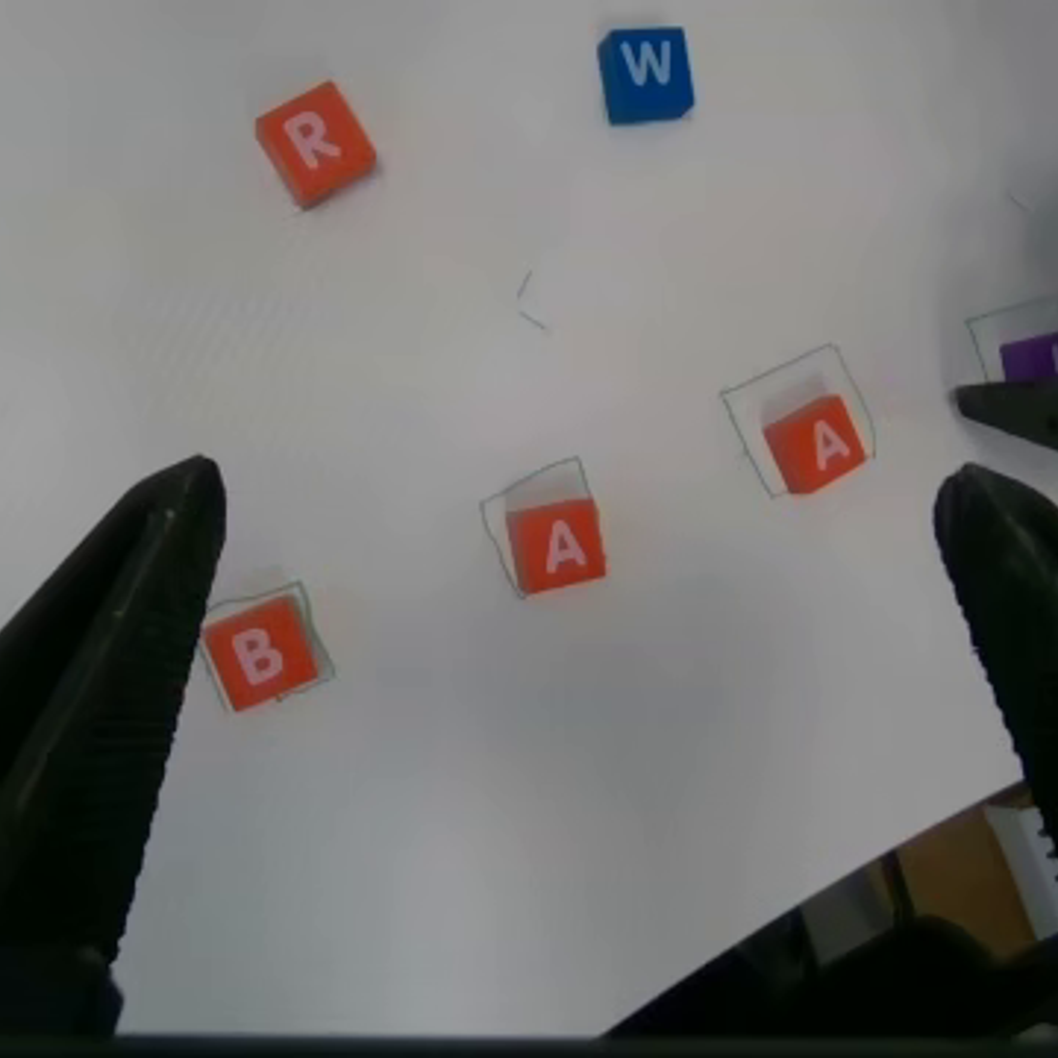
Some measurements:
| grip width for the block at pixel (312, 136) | 31 mm |
